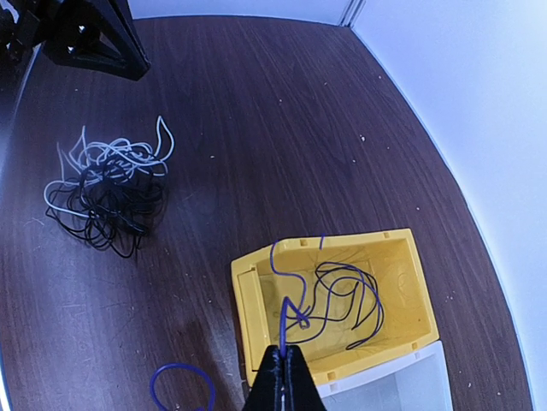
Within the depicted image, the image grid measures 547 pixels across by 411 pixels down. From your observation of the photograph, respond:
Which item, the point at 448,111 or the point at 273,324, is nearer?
the point at 273,324

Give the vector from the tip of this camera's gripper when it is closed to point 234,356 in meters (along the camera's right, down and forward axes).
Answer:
(-0.043, 0.094, 0.161)

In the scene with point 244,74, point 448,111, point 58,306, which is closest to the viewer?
point 58,306

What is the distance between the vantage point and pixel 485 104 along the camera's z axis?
40.0 centimetres

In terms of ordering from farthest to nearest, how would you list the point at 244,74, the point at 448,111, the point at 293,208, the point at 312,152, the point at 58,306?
the point at 448,111 → the point at 244,74 → the point at 312,152 → the point at 293,208 → the point at 58,306

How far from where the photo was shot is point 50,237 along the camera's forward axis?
24.7 centimetres

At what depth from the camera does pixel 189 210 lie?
310 mm

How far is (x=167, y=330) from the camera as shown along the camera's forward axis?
0.808ft

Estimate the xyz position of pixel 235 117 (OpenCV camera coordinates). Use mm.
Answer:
(-58, -118, 387)

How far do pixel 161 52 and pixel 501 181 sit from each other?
0.62m

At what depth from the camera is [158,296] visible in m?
0.26

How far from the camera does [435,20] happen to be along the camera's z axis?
17.42 inches

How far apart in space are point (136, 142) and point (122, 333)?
224 mm

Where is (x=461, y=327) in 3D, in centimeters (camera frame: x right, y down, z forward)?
(26.5, 17.8, 33.3)

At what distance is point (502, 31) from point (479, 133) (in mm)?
193

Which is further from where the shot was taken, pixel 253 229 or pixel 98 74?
pixel 98 74

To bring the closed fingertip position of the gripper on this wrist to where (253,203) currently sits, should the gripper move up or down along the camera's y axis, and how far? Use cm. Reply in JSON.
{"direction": "up", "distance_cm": 5.5}

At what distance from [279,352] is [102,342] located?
231 millimetres

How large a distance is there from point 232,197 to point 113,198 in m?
0.14

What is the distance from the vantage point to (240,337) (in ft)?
0.86

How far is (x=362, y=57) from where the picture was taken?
573 millimetres

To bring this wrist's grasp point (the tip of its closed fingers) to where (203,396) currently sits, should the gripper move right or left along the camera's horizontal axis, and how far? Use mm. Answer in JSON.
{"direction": "left", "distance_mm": 71}

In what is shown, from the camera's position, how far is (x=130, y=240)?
0.28 meters

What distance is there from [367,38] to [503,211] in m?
0.51

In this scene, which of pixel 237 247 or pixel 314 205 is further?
pixel 314 205

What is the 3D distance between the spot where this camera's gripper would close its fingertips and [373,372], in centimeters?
15.9

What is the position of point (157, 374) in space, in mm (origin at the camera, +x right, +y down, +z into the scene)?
(-113, 160, 224)
